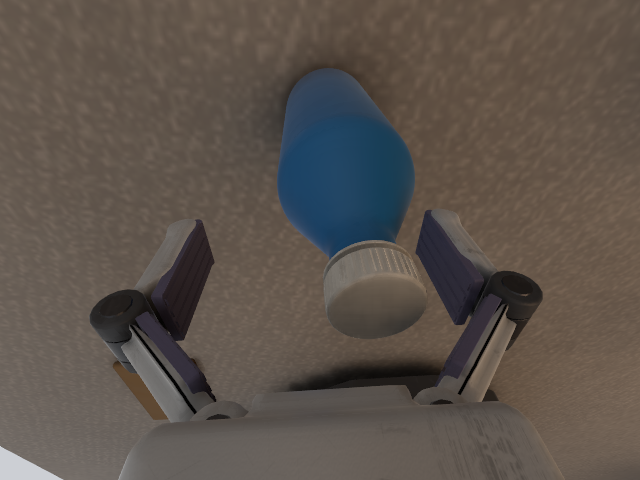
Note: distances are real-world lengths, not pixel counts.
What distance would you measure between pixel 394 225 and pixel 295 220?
48 mm

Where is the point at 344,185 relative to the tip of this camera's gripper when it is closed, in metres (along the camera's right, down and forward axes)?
(0.012, -0.019, -0.020)

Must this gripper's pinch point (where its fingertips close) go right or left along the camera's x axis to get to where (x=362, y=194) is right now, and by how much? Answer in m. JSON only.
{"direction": "right", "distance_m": 0.018}

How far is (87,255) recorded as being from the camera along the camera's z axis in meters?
0.349

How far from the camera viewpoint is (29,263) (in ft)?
1.154

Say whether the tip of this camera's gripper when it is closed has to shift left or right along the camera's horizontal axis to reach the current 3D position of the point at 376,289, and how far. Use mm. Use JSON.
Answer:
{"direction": "right", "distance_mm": 18}

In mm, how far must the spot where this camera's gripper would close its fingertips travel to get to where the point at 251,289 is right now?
286

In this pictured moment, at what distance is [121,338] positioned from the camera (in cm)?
8.6

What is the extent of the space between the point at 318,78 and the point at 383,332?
0.184 metres

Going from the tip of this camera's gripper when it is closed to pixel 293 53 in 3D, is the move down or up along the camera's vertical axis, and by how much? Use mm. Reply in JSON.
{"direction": "up", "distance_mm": 146}

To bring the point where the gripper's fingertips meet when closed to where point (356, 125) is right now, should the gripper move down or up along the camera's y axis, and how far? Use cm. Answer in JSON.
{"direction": "up", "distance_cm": 4.8}

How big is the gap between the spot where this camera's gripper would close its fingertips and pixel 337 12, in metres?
0.189

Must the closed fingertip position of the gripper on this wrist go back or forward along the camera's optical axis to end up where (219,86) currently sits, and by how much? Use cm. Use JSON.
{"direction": "forward", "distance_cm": 11.1}

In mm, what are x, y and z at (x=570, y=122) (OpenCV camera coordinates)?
(238, -112, 282)

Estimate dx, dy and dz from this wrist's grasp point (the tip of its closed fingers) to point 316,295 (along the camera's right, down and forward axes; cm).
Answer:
(-0.3, 8.0, 27.7)

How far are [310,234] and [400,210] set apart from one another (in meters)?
0.039

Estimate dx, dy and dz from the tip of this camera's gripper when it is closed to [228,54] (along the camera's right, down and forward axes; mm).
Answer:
(-70, -144, 98)

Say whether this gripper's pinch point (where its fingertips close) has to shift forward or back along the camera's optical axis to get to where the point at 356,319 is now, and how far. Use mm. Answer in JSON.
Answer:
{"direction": "back", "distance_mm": 42}

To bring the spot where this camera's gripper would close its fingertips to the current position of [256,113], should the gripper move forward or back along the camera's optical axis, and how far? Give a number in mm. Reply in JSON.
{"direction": "forward", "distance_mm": 126}

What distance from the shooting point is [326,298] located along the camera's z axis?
92 millimetres
